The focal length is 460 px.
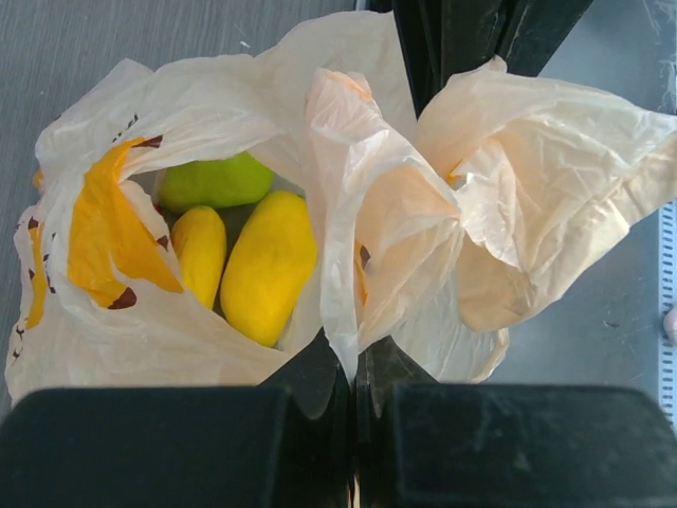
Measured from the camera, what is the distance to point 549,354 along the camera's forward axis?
0.497 metres

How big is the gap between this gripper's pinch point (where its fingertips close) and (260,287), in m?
0.160

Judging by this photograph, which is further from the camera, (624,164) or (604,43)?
(604,43)

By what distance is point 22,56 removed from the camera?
34.4 cm

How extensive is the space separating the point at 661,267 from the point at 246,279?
1.863 feet

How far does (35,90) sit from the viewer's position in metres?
0.345

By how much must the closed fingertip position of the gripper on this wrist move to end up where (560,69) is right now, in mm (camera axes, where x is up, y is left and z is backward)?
(248, -271, -403)

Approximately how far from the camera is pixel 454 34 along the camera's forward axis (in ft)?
0.371

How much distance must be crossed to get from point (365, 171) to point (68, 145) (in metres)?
0.217

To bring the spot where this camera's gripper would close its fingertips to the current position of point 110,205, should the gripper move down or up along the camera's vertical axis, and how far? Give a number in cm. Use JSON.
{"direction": "up", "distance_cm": 3.2}

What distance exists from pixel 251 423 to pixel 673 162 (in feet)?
0.280

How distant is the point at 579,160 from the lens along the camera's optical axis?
0.085m

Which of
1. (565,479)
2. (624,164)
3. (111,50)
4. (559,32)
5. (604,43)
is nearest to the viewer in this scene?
(565,479)

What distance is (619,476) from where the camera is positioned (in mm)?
29

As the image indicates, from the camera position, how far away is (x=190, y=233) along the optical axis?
0.305 meters

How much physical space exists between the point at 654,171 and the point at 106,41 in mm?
403

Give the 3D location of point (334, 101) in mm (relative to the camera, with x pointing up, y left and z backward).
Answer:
(32, 1, -95)

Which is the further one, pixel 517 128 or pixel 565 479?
pixel 517 128

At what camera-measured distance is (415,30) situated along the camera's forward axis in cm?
14.2

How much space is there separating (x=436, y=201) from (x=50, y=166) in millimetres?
235

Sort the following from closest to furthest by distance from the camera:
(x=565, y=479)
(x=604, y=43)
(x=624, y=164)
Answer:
(x=565, y=479) < (x=624, y=164) < (x=604, y=43)

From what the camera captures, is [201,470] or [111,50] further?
[111,50]

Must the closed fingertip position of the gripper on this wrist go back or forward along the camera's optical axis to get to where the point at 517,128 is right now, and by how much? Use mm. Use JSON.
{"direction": "back", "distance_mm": 58}

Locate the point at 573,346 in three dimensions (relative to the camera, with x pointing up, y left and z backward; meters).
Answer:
(-0.107, -0.272, -0.512)

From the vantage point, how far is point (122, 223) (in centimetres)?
13.1

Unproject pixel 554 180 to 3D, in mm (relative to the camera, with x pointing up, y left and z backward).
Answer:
(14, -43, -88)

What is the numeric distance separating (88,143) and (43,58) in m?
0.166
